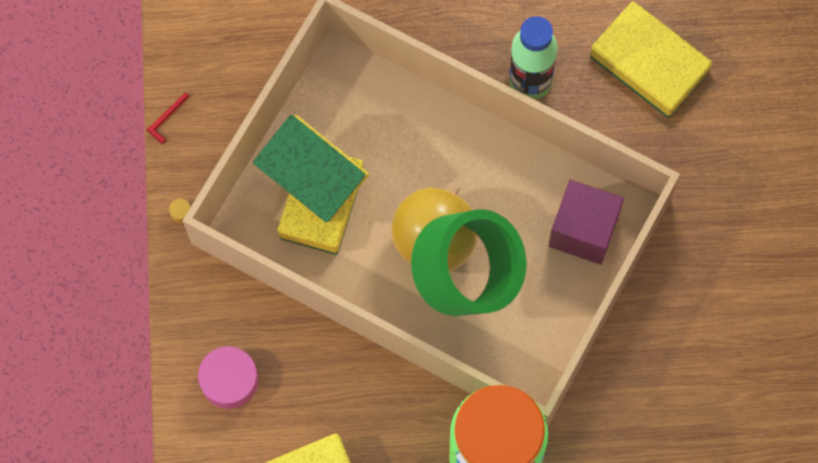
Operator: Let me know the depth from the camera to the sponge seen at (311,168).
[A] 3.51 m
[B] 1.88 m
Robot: [B]
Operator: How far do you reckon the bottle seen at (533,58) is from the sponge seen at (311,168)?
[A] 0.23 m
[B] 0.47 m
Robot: [A]
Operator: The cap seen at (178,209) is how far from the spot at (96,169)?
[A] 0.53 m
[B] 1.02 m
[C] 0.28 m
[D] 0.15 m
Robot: [B]
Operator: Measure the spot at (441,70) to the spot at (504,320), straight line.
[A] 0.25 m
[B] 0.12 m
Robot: [A]
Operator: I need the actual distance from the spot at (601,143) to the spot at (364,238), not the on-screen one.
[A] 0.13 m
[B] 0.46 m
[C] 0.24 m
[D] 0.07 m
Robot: [C]
